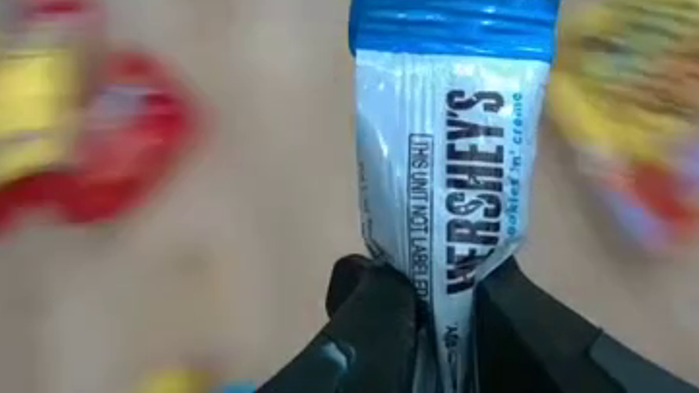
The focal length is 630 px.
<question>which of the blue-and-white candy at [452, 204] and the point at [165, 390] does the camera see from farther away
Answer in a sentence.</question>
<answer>Comparing the blue-and-white candy at [452, 204] with the point at [165, 390], the object at greater depth is the point at [165, 390].</answer>
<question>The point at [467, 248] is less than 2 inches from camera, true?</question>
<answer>No.</answer>
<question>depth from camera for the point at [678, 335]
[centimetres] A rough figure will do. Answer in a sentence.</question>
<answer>The camera sees the point at [678, 335] at a depth of 16 centimetres.</answer>
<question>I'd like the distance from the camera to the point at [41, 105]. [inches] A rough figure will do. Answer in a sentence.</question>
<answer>The point at [41, 105] appears at a camera distance of 11 inches.</answer>
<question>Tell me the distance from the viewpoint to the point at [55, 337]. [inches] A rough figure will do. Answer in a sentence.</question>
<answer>The estimated depth of the point at [55, 337] from the camera is 11 inches.</answer>
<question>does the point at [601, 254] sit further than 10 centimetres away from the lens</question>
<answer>Yes.</answer>
